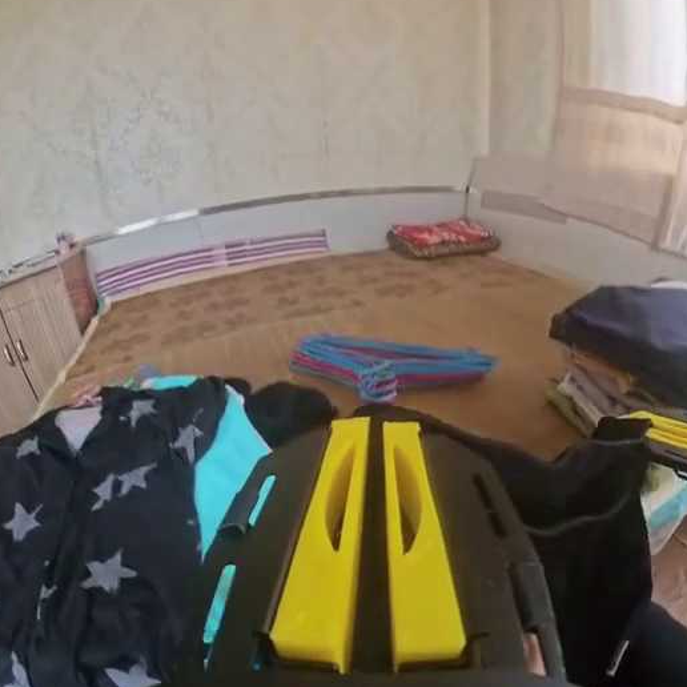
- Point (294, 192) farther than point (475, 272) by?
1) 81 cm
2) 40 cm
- 2
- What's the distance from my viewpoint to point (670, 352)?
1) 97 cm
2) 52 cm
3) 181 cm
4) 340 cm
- 2
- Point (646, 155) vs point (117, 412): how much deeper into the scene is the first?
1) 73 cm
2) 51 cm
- 1
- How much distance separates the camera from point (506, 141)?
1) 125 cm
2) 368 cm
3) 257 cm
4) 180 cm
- 3
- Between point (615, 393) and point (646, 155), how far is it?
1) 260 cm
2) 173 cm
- 2
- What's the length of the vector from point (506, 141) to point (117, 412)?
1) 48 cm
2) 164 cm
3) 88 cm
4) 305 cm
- 4
